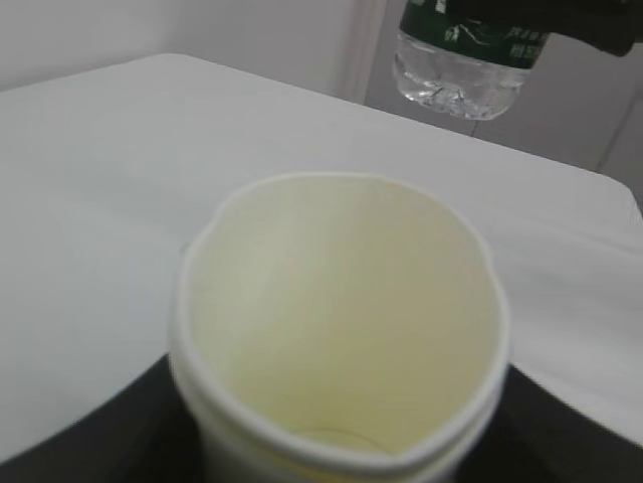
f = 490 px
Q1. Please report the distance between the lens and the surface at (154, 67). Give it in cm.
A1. 58.1

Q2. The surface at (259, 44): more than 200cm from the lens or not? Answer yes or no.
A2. no

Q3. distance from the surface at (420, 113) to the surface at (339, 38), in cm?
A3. 45.2

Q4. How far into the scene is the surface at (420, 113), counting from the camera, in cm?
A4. 159.1

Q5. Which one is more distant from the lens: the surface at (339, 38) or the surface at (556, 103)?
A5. surface at (556, 103)

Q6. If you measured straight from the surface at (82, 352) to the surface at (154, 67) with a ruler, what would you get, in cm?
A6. 44.5

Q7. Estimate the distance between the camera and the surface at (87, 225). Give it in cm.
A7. 29.6

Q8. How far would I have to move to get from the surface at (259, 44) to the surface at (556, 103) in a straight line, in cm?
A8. 103.5

